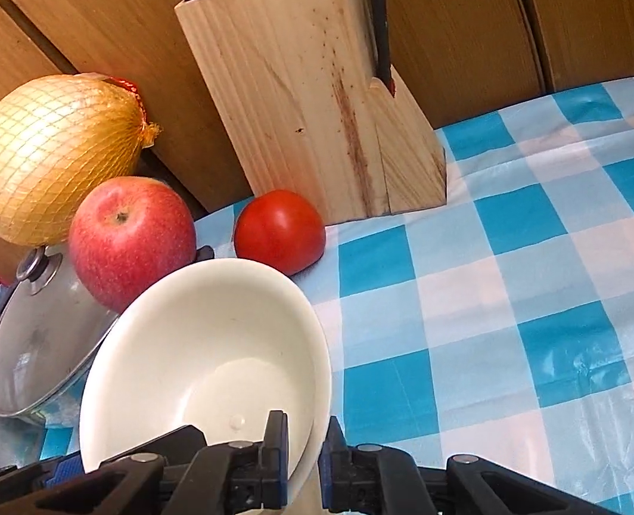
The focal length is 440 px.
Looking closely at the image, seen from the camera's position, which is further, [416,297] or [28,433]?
[28,433]

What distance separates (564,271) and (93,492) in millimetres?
278

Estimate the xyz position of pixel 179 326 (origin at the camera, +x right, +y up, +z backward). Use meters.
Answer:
(-0.058, -0.028, -0.181)

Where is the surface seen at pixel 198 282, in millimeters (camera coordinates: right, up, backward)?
(-47, -10, -174)

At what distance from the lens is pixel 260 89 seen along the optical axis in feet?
0.965

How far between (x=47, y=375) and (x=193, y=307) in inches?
7.70

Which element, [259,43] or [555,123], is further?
[555,123]

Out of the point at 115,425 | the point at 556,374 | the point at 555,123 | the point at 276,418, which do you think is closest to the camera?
the point at 276,418

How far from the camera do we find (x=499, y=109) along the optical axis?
0.380m

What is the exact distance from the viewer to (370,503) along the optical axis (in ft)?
0.292

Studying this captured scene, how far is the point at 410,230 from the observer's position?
0.339 meters

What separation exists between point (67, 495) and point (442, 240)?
0.294 meters

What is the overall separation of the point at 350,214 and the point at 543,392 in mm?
213

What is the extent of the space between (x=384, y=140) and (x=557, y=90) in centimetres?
20.4

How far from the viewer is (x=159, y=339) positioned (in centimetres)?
17.9

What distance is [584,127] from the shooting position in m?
0.327

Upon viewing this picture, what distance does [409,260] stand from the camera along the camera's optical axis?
0.319m

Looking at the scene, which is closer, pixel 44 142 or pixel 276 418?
pixel 276 418

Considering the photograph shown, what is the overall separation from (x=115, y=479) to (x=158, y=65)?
1.203 feet

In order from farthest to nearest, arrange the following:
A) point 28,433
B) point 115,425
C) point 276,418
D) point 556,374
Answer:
point 28,433
point 556,374
point 115,425
point 276,418

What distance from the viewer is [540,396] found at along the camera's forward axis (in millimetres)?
212

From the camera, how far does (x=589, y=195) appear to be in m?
0.284

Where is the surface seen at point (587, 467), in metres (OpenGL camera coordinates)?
(0.138, -0.099, -0.175)
